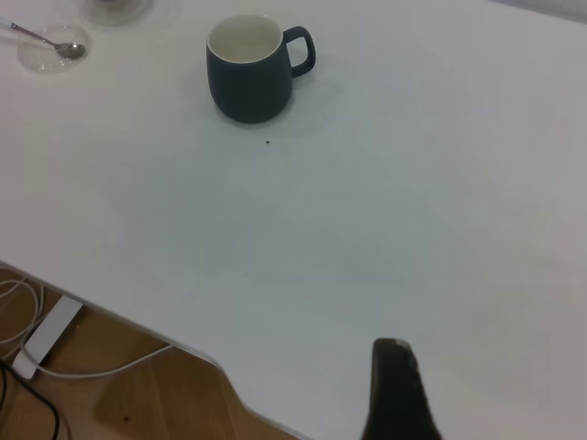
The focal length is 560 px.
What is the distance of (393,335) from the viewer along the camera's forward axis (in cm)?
48.3

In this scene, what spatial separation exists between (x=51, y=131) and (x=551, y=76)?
559 millimetres

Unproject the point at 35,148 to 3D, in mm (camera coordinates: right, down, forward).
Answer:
(-281, -85, 625)

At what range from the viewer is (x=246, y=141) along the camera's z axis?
0.61m

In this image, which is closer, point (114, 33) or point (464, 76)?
point (464, 76)

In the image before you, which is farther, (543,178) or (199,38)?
(199,38)

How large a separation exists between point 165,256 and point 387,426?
1.543 ft

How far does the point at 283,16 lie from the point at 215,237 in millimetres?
321

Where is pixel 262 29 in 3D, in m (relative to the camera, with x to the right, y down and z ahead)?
(-0.027, -0.203, 0.583)

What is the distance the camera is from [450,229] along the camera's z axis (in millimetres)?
531

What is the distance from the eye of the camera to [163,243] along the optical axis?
0.55m

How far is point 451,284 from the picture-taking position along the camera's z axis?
50.2cm

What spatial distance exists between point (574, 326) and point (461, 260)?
0.10 meters

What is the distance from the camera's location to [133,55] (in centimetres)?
69.9

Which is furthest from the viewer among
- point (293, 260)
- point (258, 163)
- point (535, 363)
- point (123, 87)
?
point (123, 87)

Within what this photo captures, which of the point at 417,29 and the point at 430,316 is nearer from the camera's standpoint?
the point at 430,316

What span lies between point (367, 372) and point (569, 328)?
6.85 inches

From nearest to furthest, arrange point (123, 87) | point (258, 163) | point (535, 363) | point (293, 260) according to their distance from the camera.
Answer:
point (535, 363) → point (293, 260) → point (258, 163) → point (123, 87)

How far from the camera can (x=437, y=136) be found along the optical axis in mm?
587

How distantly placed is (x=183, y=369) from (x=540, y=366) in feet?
3.06

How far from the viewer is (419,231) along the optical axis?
532 millimetres

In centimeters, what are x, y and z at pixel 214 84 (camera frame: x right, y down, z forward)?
(-7.9, -14.9, 59.4)

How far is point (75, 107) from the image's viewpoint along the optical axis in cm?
65.5
